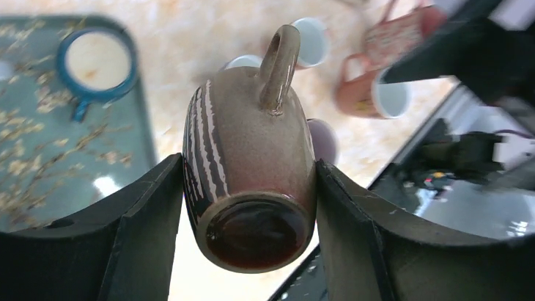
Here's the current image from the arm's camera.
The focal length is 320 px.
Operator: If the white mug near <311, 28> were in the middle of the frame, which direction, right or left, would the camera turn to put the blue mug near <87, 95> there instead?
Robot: left
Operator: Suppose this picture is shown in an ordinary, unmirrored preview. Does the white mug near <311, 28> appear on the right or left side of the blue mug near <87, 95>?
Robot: right
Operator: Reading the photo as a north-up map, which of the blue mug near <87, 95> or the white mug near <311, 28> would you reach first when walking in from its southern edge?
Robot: the blue mug
